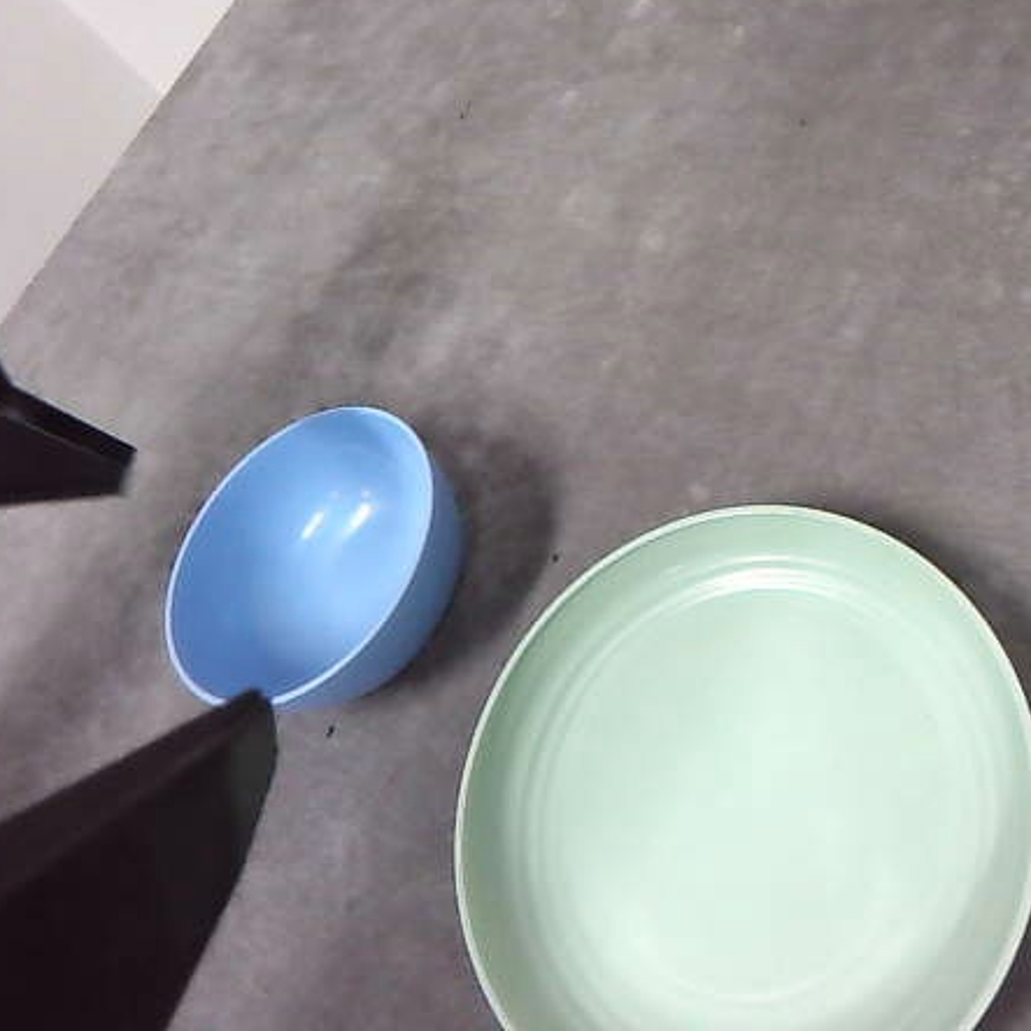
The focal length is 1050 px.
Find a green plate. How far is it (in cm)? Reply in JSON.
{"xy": [750, 797], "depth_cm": 35.5}
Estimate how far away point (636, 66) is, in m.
0.591
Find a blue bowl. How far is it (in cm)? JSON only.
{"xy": [317, 566], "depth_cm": 49.5}
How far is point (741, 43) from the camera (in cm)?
56.0
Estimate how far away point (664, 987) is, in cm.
33.9
